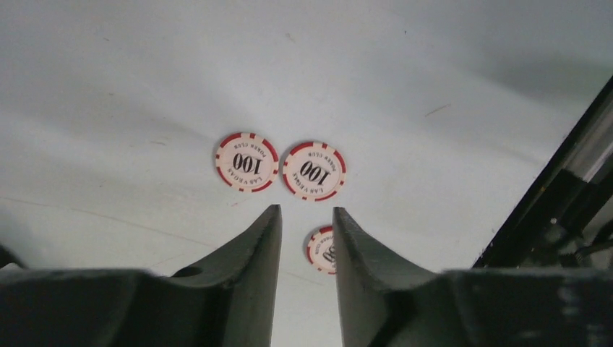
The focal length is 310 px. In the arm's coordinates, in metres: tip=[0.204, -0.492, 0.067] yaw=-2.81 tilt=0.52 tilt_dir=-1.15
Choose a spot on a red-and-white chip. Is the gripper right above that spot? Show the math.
Red-and-white chip: pixel (246, 157)
Where the gripper would land: (308, 172)
Offset right in the picture ≈ -0.039 m
Offset up in the picture ≈ 0.009 m
Picture right, in the arm's axes = (cos(yaw), sin(yaw)) = (cos(-2.81), sin(-2.81)) = (-0.946, -0.326)
Picture up, in the arm's axes = (-sin(yaw), cos(yaw)) = (0.326, -0.946)
Move = offset right × picture right + offset up × picture up = -0.039 × (-0.946, -0.326) + 0.009 × (0.326, -0.946) = (0.040, 0.004) m
New position = tip + move = (0.204, -0.492) + (0.040, 0.004) = (0.244, -0.488) m
Length of the move = √(0.040² + 0.004²) = 0.040 m
Lined up (within 0.02 m)? 0.040 ≥ 0.02, so no
